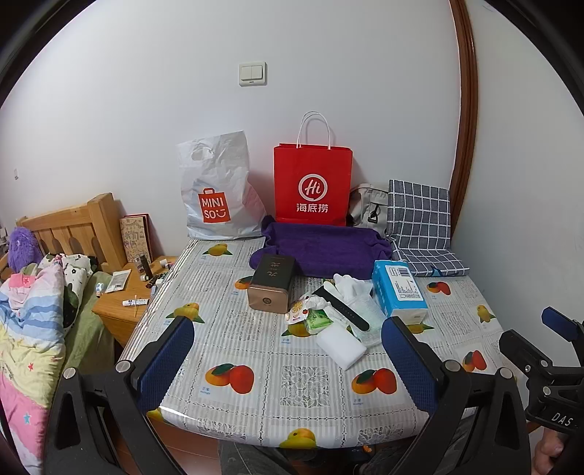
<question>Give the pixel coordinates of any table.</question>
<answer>(x=256, y=365)</answer>
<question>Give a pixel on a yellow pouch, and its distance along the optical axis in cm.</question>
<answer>I don't see any yellow pouch in this image.</answer>
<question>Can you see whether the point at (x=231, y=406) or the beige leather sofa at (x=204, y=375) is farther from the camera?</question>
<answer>I don't see a beige leather sofa.</answer>
